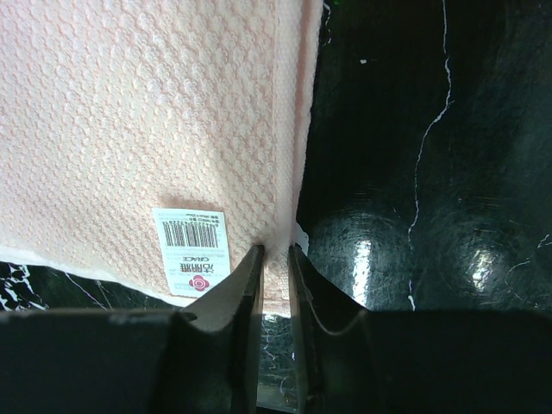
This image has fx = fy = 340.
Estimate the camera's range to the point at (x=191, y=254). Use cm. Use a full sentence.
Relative to the camera, the point at (x=191, y=254) sits at a depth of 15.6 cm.
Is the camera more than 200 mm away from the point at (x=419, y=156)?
Nope.
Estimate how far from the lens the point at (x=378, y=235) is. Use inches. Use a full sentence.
The camera sees the point at (x=378, y=235) at a depth of 5.4 in.
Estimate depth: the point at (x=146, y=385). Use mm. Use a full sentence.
Measured from the camera, the point at (x=146, y=385) is 30 mm away.
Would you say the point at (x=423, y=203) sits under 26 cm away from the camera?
Yep.
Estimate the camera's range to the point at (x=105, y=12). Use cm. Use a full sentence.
Measured from the camera, the point at (x=105, y=12) is 10.5 cm away.
